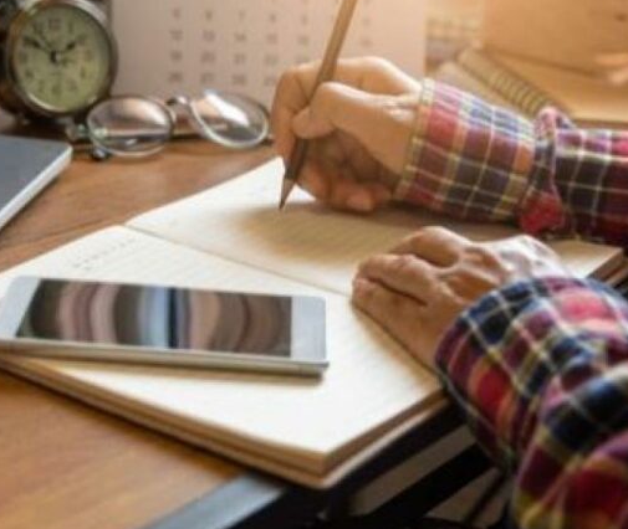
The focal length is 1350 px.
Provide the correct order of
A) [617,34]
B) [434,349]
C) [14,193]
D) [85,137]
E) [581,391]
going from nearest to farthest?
[581,391] → [434,349] → [14,193] → [85,137] → [617,34]

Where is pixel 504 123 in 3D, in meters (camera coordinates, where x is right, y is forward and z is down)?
(0.13, 0.96, -0.10)

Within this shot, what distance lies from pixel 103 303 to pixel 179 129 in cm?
41

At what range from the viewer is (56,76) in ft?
3.63

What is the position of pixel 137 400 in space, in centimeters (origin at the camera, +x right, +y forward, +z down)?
(-9, 66, 7)

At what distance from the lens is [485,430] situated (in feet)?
2.23

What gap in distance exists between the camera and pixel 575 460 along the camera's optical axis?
596mm

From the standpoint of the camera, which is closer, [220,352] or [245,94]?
[220,352]

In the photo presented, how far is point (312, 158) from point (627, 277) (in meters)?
0.24

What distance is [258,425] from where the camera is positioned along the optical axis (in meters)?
0.64

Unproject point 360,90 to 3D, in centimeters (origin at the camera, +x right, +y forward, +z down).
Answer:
(3, 99, -13)

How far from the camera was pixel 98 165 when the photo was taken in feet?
3.46

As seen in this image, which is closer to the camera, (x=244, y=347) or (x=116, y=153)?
(x=244, y=347)

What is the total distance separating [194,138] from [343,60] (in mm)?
163

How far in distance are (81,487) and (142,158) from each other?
0.51 metres

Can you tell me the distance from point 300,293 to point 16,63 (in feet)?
1.32

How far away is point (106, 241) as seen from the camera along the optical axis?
875 mm

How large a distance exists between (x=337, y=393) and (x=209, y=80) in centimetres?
56

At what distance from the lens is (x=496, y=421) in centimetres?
67

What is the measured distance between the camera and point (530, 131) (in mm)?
969

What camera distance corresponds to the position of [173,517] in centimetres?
59

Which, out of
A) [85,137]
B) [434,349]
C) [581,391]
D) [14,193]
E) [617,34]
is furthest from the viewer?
[617,34]

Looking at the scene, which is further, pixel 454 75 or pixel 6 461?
pixel 454 75
